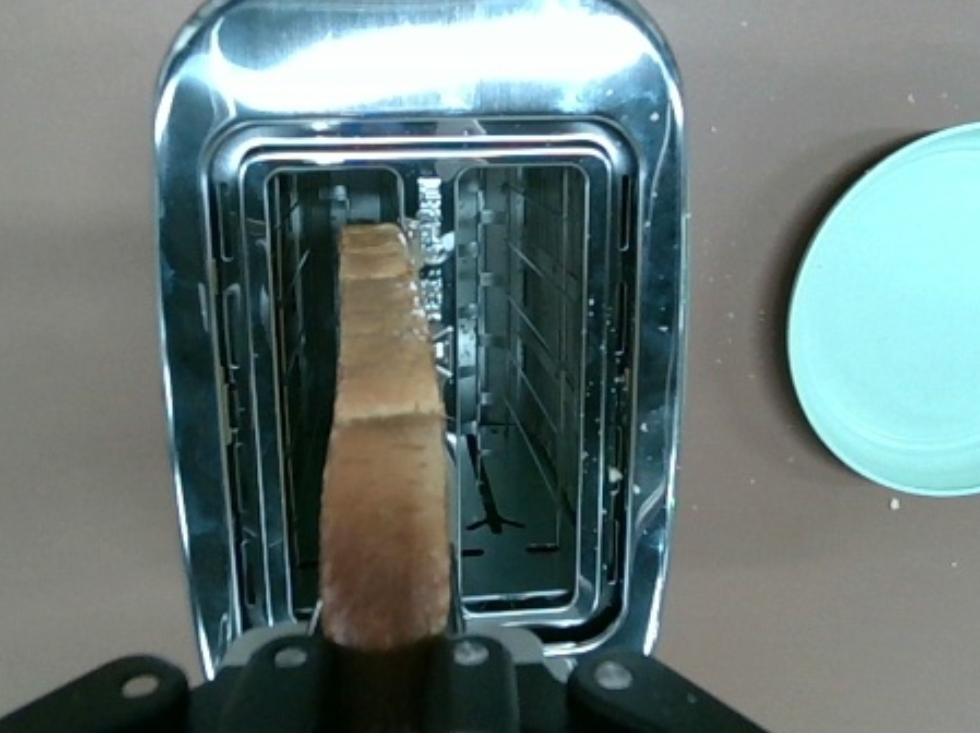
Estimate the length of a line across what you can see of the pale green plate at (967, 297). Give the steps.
Physical span ≈ 19.7 cm
Edges: (963, 127), (963, 494)
Apparent span = 494 - 127 = 367 px
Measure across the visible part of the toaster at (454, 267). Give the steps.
Physical span ≈ 14.7 cm
Edges: (161, 278), (686, 260)
Apparent span = √((686 - 161)² + (278 - 260)²) = 525 px
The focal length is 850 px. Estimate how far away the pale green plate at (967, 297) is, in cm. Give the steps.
Distance = focal length × physical span / apparent span = 850 × 19.7 / 367 = 45.6 cm
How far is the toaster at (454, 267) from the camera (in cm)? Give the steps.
Distance = focal length × physical span / apparent span = 850 × 14.7 / 525 = 23.8 cm
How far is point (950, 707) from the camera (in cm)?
50.8
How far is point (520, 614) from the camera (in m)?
0.263
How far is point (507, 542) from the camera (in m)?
0.295
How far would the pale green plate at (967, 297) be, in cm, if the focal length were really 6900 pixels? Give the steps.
Distance = focal length × physical span / apparent span = 6900 × 19.7 / 367 = 370.4 cm
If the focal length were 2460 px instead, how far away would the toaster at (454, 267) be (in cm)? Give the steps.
Distance = focal length × physical span / apparent span = 2460 × 14.7 / 525 = 68.9 cm
